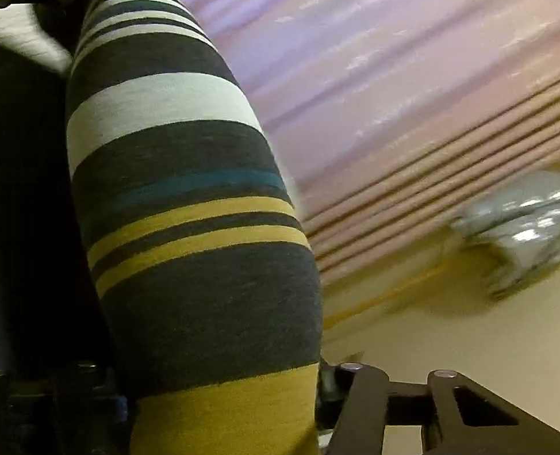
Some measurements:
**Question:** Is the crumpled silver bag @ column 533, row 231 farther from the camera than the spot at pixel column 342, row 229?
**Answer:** No.

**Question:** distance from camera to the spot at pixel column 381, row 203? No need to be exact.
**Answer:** 174 cm.

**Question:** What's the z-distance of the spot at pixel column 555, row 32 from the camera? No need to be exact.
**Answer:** 134 cm.

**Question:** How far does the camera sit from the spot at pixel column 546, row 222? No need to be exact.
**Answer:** 131 cm.

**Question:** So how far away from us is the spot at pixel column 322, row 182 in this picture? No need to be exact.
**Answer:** 179 cm.

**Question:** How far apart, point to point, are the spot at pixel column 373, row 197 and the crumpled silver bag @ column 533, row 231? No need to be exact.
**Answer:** 68 cm.

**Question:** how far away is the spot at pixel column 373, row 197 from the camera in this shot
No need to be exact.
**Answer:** 174 cm.

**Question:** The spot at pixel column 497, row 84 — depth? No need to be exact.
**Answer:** 148 cm.

